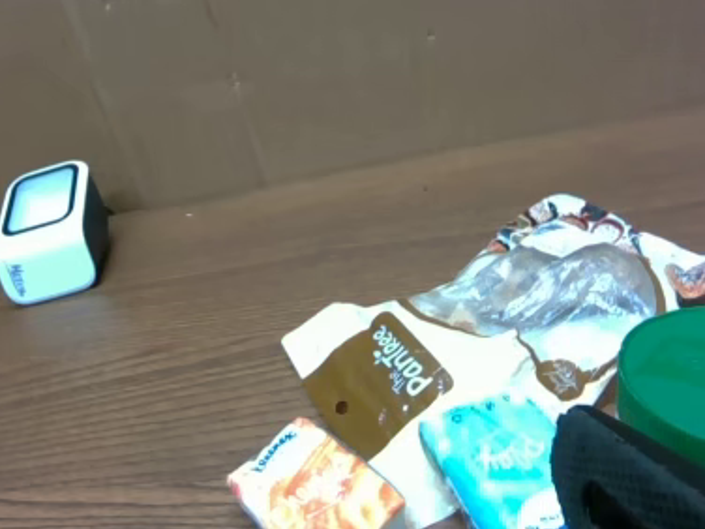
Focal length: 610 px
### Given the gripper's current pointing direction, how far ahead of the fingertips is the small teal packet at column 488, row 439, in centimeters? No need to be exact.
About 12 centimeters, forward only.

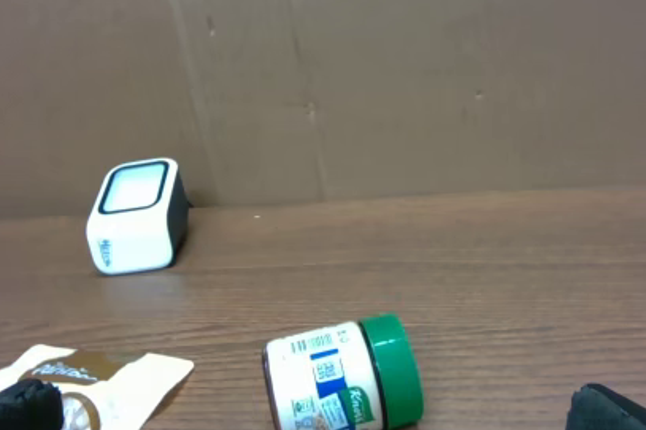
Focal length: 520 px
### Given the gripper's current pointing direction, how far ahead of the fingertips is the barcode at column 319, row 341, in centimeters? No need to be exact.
About 17 centimeters, forward only.

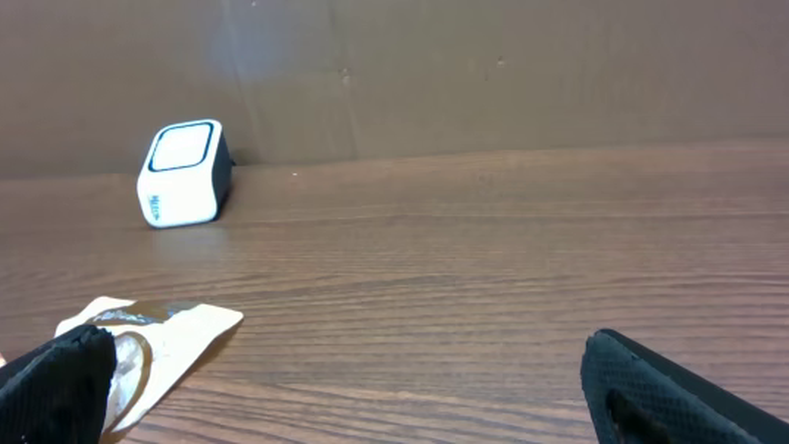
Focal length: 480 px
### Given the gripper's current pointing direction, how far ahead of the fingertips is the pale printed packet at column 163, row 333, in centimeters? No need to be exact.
About 23 centimeters, forward only.

